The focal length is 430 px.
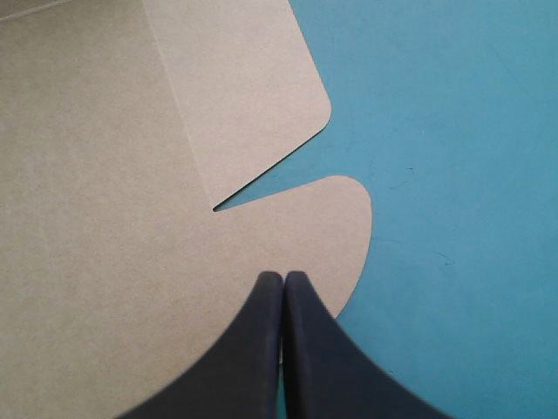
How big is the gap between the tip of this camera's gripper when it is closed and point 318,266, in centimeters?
14.3

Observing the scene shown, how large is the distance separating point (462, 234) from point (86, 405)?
24.2cm

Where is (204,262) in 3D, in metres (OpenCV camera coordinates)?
(-0.045, 0.044, 0.262)

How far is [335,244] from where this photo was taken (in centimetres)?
26.8

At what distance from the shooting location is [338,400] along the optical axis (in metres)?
0.064

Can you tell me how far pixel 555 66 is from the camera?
0.306 metres

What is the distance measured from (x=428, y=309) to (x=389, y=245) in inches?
1.72

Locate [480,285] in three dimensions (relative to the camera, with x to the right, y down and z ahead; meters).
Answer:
(0.125, 0.059, 0.267)

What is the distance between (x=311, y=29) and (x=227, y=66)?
0.220 ft

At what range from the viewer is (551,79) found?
304 mm

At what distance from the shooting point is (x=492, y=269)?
269 mm

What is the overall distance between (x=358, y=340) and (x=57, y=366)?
172 millimetres

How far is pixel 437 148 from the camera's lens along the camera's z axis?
0.949 ft

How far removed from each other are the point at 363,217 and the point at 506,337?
4.29 inches

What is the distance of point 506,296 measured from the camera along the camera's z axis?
0.265 metres

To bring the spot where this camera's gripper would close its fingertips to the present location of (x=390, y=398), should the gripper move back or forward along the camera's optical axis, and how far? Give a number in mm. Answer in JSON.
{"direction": "back", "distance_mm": 58}

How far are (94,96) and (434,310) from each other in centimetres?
25.8

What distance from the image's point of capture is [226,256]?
0.263m

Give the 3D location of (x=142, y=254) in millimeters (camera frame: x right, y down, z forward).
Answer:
(-82, 40, 262)

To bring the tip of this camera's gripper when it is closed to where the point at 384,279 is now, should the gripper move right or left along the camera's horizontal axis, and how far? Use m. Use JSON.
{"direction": "right", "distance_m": 0.065}

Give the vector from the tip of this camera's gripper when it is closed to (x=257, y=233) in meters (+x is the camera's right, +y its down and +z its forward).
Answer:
(-0.014, -0.005, 0.145)

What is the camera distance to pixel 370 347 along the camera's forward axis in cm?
25.5
